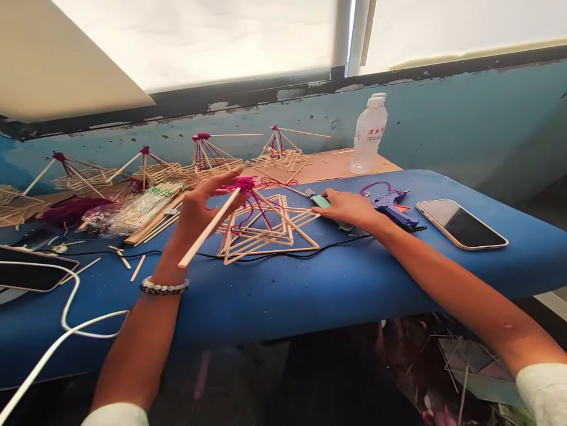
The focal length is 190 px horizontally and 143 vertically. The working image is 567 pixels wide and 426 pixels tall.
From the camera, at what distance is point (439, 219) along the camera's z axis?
1.184 ft

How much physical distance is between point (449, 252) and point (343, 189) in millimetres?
277

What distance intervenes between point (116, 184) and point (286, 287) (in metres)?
0.81

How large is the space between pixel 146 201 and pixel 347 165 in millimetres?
579

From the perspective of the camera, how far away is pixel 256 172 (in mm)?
646

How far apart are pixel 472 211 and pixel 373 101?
14.39 inches

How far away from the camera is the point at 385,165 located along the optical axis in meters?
0.57

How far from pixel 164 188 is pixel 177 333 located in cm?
46.6

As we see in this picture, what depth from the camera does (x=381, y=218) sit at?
30.3 centimetres

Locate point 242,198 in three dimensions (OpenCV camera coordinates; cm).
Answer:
(-5.6, -2.6, 25.9)

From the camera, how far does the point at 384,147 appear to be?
832 millimetres

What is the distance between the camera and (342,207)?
0.34 metres

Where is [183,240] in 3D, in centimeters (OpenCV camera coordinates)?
(-13.5, 4.9, 25.5)

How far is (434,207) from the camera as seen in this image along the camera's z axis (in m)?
0.39

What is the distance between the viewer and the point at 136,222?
432 millimetres

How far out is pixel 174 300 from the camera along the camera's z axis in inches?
10.11

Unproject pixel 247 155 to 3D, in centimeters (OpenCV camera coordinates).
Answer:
(-14.1, -30.0, 74.7)

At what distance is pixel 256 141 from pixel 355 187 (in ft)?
1.43
